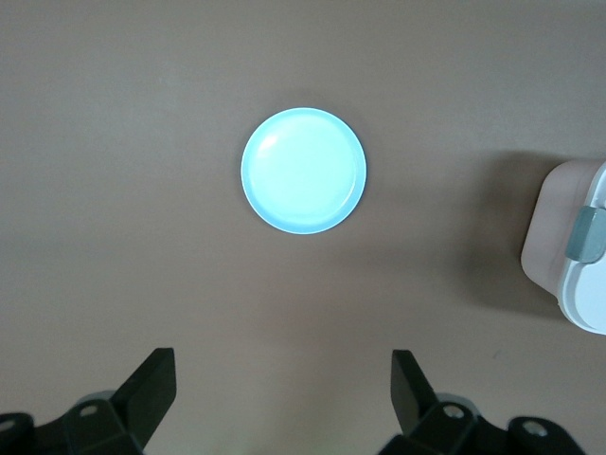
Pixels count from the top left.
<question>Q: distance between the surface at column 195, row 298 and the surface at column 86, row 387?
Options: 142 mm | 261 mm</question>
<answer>261 mm</answer>
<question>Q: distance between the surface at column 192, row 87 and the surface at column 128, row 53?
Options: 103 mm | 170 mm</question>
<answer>103 mm</answer>
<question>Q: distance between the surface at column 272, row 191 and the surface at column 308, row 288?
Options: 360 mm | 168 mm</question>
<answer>168 mm</answer>
